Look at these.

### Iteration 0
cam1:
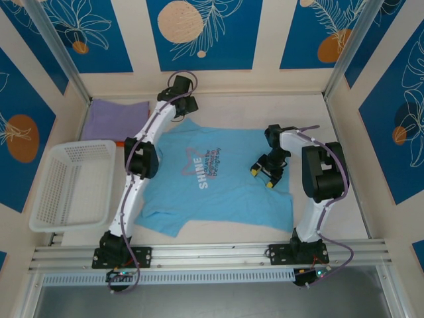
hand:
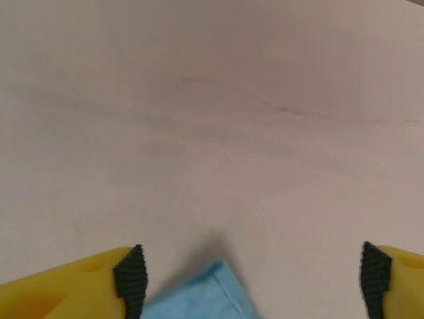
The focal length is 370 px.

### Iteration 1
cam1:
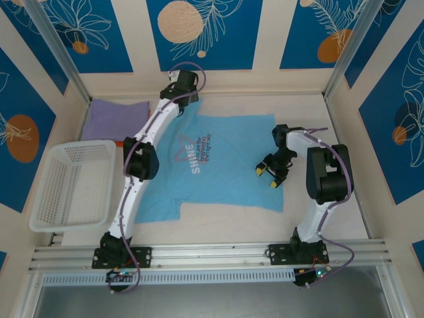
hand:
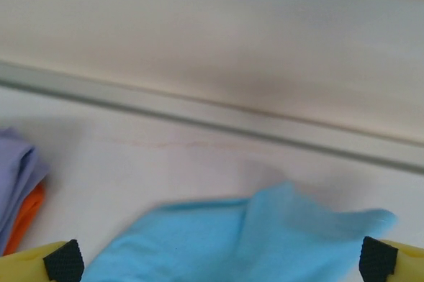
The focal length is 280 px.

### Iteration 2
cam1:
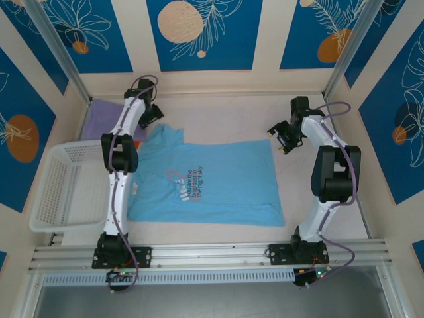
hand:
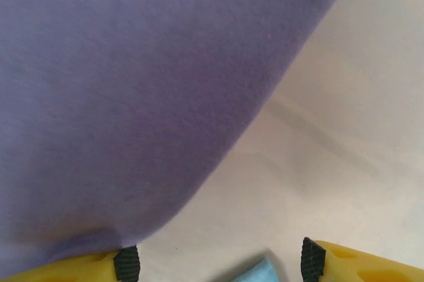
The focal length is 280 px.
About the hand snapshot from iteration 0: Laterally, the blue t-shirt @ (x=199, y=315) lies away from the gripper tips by 19 mm to the left.
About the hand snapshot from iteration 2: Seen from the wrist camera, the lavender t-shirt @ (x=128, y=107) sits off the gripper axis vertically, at 47 mm up.
